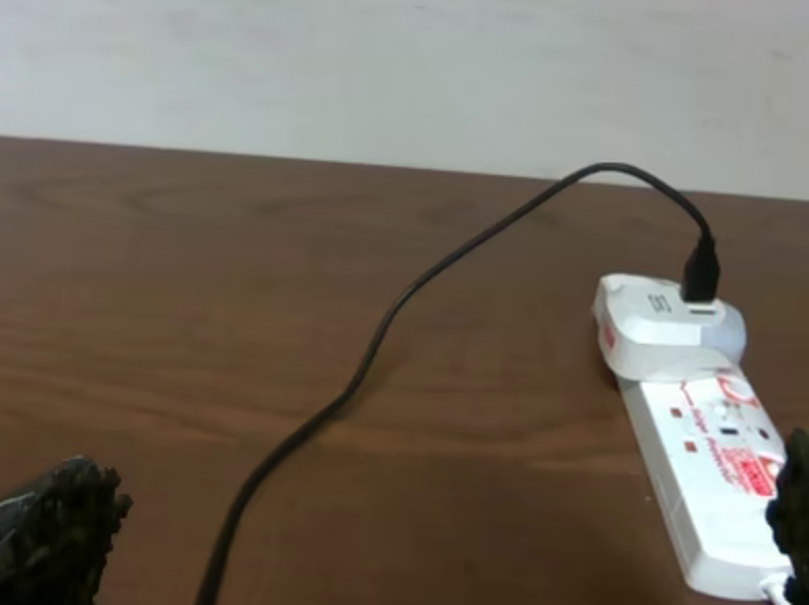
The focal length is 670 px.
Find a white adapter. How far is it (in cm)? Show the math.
Position in the image: (670, 340)
Edges: (653, 280), (760, 600)
Size in pixels = √((760 − 653)² + (600 − 280)²) = 337 px
Actual size ≈ 15.6 cm
Depth = focal length × actual size / size in pixels = 670 × 15.6 / 337 = 31.0 cm
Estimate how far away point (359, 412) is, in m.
0.345
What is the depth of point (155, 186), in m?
0.556
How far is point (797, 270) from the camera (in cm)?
50.6
